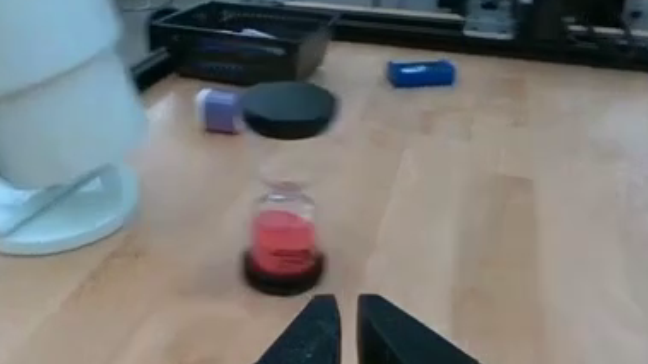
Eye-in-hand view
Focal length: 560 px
The distance from the camera to the spot at pixel column 375, row 258 is 31 cm.
Seen from the camera, the spot at pixel column 132, row 182 lies at a depth of 36 cm.
The 3D distance between the spot at pixel column 253, row 269 and the spot at pixel column 375, row 258 comes to 7 cm.
The estimated depth of the spot at pixel column 565, row 217 from the camera is 36 cm.
